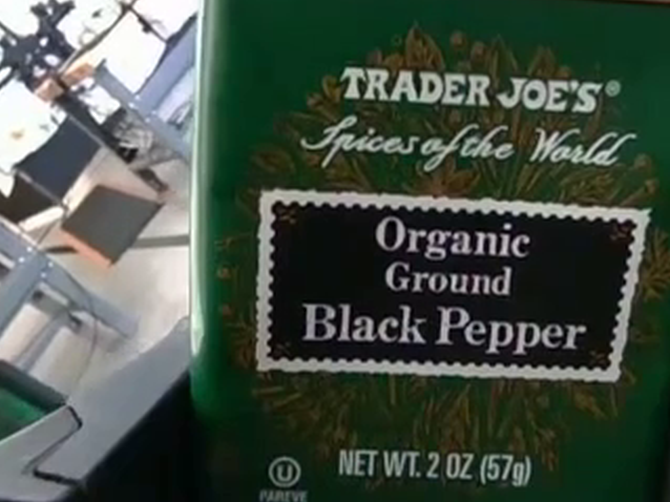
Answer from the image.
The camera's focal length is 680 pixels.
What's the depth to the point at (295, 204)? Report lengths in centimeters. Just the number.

7.0

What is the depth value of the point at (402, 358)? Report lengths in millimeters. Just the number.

75

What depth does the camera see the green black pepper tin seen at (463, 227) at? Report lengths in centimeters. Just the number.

7.1

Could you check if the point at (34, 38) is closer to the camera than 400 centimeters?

yes

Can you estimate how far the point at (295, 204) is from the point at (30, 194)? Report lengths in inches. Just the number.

136.3

